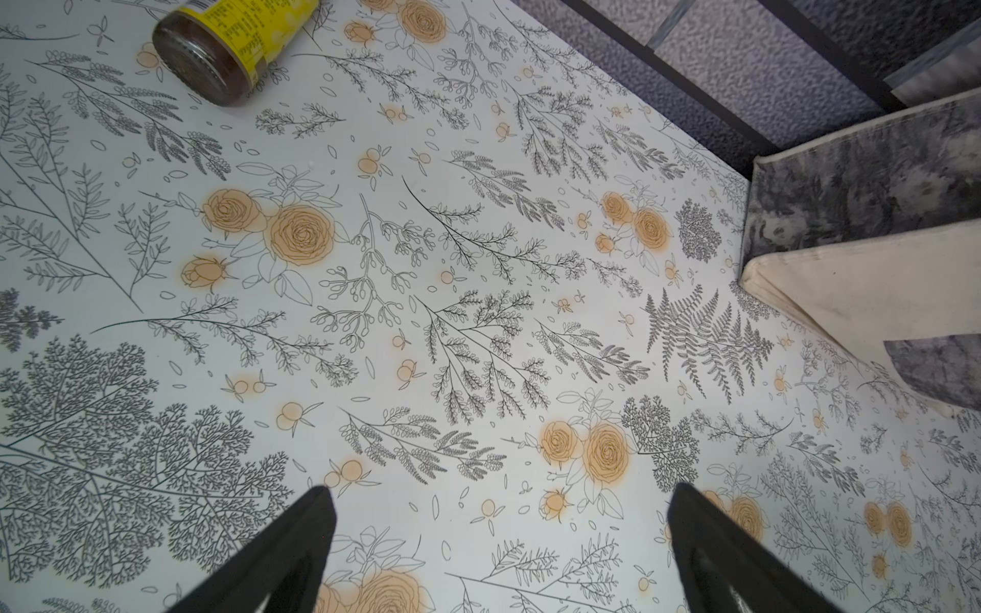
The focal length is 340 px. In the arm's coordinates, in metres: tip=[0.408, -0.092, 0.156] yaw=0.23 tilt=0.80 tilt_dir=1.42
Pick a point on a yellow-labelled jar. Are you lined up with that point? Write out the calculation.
Yellow-labelled jar: at (227, 47)
Spot straight below the gripper: (419, 444)
Offset right in the picture ≈ -0.125 m
Offset up in the picture ≈ 0.205 m
Picture right, in the arm's axes = (cos(yaw), sin(yaw)) = (cos(0.23), sin(0.23)) = (0.974, 0.228)
Picture up, in the arm's axes = (-sin(yaw), cos(yaw)) = (-0.228, 0.974)
Move = offset right × picture right + offset up × picture up = -0.125 × (0.974, 0.228) + 0.205 × (-0.228, 0.974) = (-0.168, 0.171) m
Goal = tip + move = (0.408, -0.092) + (-0.168, 0.171) = (0.240, 0.079) m
Distance to move = √((-0.168)² + 0.171²) = 0.240 m
Lined up (within 0.02 m)? 0.240 ≥ 0.02, so no
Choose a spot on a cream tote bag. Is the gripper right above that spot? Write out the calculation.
Cream tote bag: at (876, 276)
Spot straight below the gripper: (419, 444)
Offset right in the picture ≈ 0.347 m
Offset up in the picture ≈ 0.116 m
Picture right, in the arm's axes = (cos(yaw), sin(yaw)) = (cos(0.23), sin(0.23)) = (0.974, 0.228)
Picture up, in the arm's axes = (-sin(yaw), cos(yaw)) = (-0.228, 0.974)
Move = offset right × picture right + offset up × picture up = 0.347 × (0.974, 0.228) + 0.116 × (-0.228, 0.974) = (0.312, 0.192) m
Goal = tip + move = (0.408, -0.092) + (0.312, 0.192) = (0.720, 0.100) m
Distance to move = √(0.312² + 0.192²) = 0.366 m
Lined up (within 0.02 m)? 0.366 ≥ 0.02, so no
